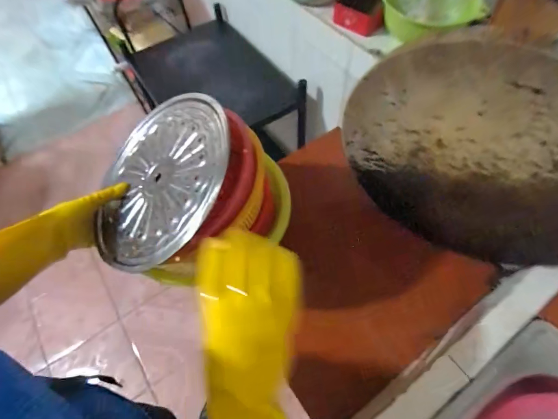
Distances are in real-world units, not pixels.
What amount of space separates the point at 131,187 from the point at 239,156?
0.199 metres

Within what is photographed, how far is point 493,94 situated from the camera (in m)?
0.398

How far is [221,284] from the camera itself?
12.54 inches

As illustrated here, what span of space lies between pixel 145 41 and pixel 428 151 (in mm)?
1227

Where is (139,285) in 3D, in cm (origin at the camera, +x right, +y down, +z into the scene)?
(-61.0, 33.3, 141.4)

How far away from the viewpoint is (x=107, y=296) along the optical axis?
1393 millimetres

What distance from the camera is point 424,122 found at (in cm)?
48.8

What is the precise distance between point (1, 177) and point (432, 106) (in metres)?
2.206

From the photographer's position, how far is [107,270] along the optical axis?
144.0 centimetres

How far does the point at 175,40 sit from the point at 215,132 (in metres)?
0.698

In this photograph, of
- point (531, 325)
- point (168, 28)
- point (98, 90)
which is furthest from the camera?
point (98, 90)

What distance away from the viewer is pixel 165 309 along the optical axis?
1.359 metres

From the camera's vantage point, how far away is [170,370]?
123.3 centimetres

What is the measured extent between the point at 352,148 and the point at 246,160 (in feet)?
0.786

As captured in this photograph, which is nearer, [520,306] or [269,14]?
[520,306]

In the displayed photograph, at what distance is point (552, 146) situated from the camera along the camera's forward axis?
39.6 cm

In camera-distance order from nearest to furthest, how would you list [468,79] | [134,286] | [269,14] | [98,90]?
[468,79] < [269,14] < [134,286] < [98,90]

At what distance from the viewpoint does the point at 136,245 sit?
48.9 centimetres

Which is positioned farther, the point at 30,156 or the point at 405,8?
the point at 30,156

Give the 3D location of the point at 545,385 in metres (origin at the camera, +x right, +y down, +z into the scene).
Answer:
(0.376, 0.249, 0.457)

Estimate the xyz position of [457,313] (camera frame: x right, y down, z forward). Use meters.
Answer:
(0.359, 0.210, 0.652)

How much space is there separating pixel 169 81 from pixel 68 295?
994mm

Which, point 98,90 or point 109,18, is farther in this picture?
point 98,90
